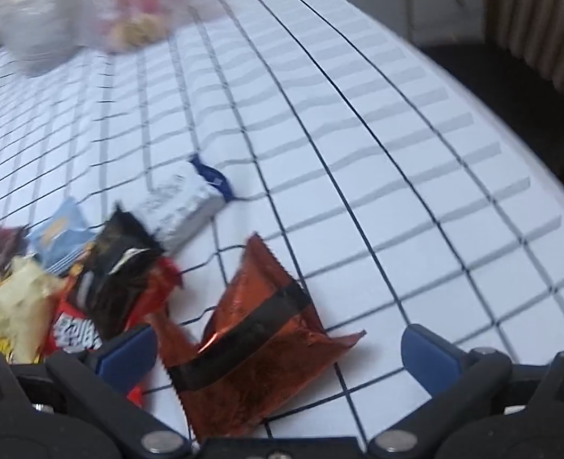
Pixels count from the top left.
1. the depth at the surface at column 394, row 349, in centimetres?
20.3 cm
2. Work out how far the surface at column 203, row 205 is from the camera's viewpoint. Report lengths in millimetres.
273 mm
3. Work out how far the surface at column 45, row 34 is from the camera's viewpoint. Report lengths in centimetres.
50.9 cm
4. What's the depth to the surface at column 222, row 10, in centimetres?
50.3 cm
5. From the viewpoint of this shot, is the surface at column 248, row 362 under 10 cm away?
No
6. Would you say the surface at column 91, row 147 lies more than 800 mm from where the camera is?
No
